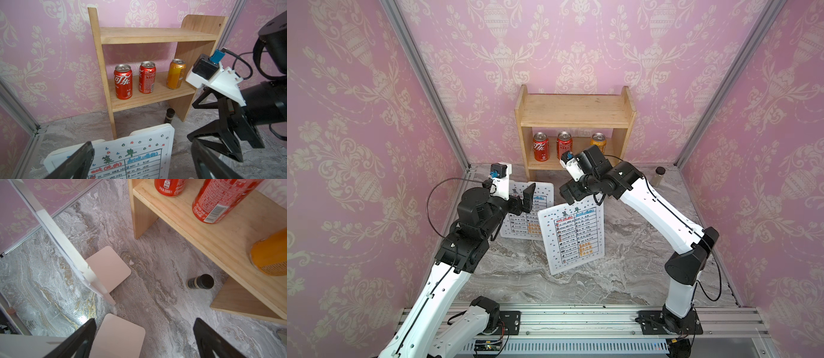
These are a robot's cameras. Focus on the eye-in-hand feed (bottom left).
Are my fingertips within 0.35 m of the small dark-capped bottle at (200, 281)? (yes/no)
yes

